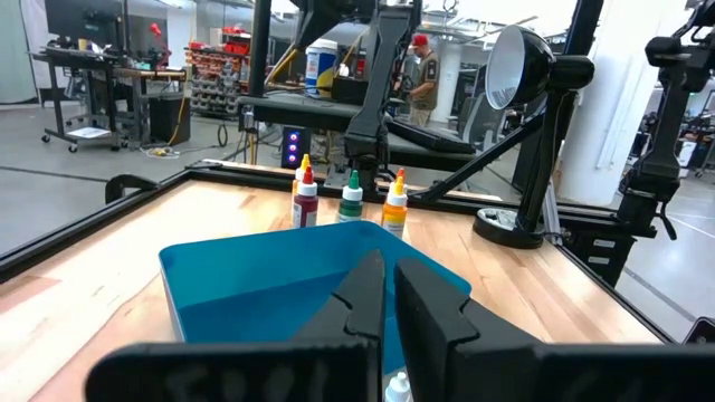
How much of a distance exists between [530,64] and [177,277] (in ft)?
1.853

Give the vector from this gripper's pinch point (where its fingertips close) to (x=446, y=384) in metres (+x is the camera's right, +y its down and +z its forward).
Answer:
(0.005, 0.012, -0.047)

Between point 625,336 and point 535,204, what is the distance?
277 mm

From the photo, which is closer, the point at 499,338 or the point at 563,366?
the point at 563,366

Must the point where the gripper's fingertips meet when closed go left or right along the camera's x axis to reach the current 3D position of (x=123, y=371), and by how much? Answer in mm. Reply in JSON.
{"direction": "left", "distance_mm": 33}

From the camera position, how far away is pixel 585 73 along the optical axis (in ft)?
1.862

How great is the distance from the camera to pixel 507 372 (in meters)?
0.043

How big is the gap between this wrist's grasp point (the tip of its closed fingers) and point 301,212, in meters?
0.397

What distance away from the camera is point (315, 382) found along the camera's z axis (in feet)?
0.118

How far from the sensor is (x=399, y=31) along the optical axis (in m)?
0.639

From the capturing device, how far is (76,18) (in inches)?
125.18

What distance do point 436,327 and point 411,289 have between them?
1.6 centimetres

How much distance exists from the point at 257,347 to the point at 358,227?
17.16 inches

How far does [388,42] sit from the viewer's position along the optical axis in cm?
63.7

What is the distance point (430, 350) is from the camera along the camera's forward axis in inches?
2.78

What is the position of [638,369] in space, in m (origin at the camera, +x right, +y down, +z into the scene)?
(0.028, 0.017, 0.036)

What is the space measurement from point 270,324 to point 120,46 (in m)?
4.020

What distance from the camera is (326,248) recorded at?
0.457 metres

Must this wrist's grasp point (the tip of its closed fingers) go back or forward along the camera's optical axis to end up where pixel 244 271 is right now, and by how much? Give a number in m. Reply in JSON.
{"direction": "forward", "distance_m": 0.304}

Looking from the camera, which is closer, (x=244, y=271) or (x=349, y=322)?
(x=349, y=322)

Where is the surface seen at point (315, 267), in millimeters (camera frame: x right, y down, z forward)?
(-57, 79, 458)

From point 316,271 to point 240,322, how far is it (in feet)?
0.380

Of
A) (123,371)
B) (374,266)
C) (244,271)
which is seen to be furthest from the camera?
(244,271)

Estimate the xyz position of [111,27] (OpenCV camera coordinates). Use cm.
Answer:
(-229.5, -163.5, 328.8)

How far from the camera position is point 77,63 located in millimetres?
3217

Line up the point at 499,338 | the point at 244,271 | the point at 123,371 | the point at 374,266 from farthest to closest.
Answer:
the point at 244,271
the point at 374,266
the point at 499,338
the point at 123,371

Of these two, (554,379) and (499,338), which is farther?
(499,338)
